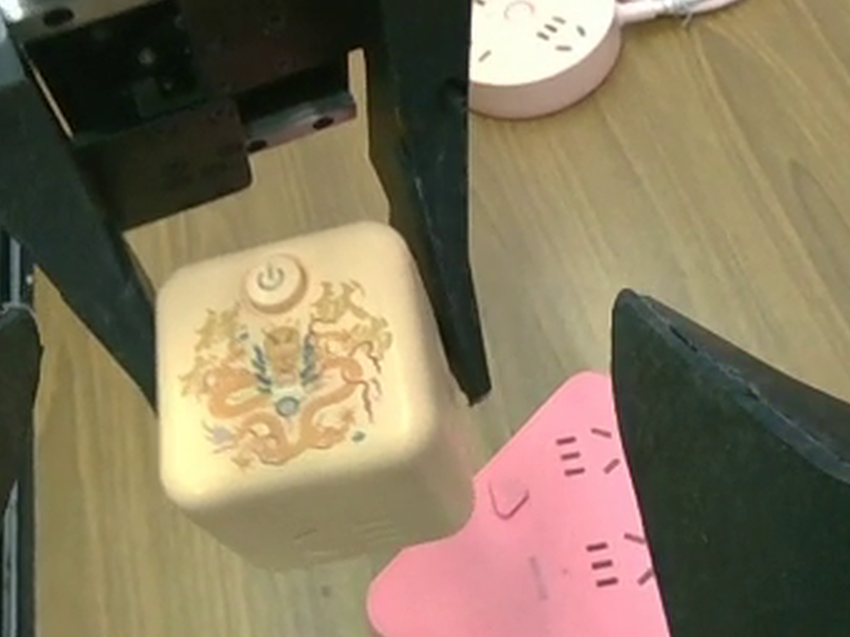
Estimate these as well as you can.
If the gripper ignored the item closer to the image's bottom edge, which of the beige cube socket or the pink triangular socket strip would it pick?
the beige cube socket
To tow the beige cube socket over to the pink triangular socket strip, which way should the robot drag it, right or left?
right
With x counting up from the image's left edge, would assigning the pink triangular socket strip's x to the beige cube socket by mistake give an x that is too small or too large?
too large
